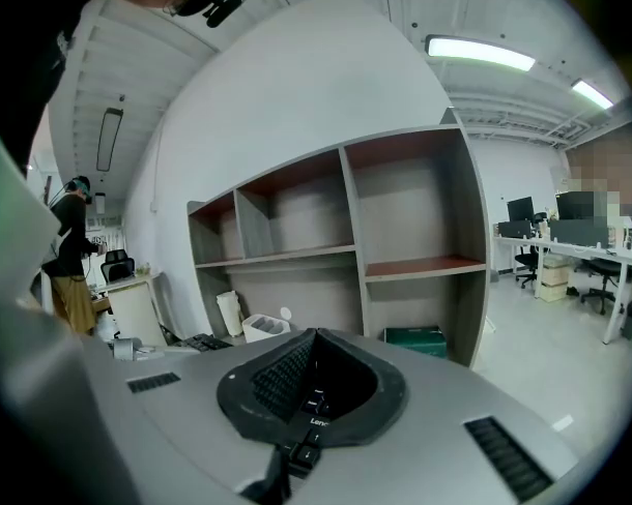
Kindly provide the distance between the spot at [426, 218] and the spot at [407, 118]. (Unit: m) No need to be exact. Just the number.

0.28

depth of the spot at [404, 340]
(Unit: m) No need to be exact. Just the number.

0.33

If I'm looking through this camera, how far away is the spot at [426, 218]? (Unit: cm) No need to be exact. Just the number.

34

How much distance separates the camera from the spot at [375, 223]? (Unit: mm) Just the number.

385

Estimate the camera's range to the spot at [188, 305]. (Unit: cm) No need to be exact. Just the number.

88

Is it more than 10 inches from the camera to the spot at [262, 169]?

yes

